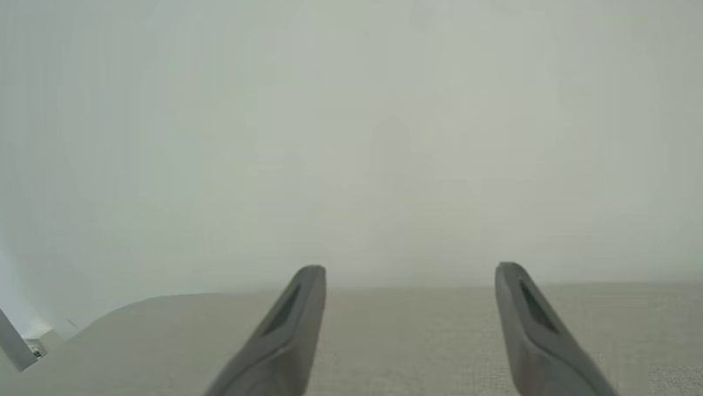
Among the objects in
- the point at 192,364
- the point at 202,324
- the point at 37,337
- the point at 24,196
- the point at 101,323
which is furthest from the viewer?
the point at 37,337

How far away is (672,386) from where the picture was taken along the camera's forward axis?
0.794 feet

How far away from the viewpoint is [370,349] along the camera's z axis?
38.5cm

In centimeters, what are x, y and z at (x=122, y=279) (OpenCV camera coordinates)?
(-46.9, 17.2, 94.8)

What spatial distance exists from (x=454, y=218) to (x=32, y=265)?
1.009 metres

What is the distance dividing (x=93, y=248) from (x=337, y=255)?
0.562 m

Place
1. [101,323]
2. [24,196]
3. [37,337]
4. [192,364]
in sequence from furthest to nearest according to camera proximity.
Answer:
[37,337] > [24,196] > [101,323] > [192,364]

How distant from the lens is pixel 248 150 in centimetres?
70.4

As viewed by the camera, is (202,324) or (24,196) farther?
(24,196)

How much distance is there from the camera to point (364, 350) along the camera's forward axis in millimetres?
388

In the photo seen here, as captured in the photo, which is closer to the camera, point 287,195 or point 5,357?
point 287,195

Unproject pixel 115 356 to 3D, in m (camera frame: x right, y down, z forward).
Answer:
(-0.286, 0.193, 0.544)

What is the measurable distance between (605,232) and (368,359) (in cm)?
35.4

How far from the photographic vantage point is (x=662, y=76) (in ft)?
1.430

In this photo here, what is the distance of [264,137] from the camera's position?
2.243ft

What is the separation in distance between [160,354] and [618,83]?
1.973 ft

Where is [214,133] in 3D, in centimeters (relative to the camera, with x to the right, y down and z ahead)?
(-20.6, -9.6, 72.1)

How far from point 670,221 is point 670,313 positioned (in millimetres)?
204

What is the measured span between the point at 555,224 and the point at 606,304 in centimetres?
19.1

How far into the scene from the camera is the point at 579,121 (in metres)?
0.485

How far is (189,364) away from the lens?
0.457 metres

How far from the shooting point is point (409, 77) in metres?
0.560

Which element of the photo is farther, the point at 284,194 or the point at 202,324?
the point at 284,194
